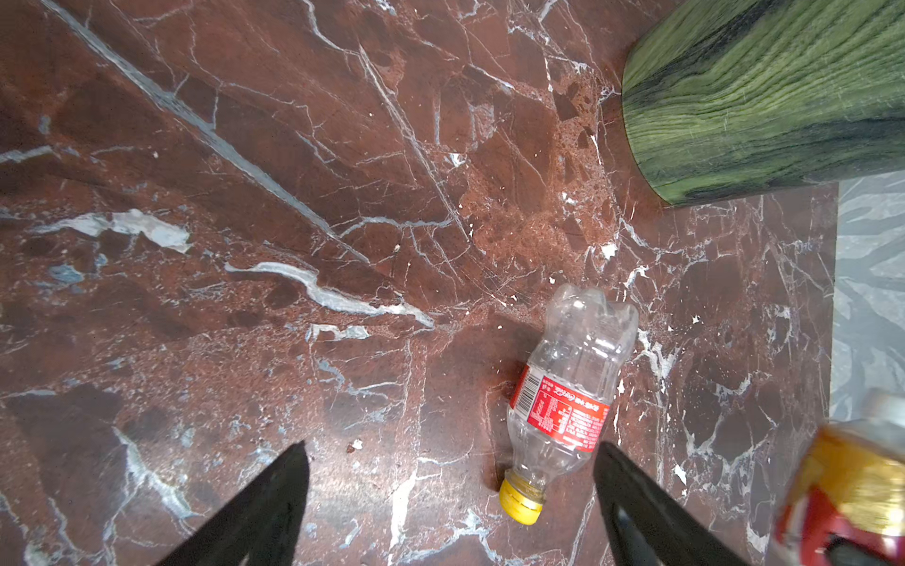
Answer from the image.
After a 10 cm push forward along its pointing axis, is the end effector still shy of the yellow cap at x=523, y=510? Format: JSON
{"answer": false}
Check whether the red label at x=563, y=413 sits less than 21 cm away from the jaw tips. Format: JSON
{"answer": true}
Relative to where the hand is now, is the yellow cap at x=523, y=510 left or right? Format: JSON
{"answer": "right"}
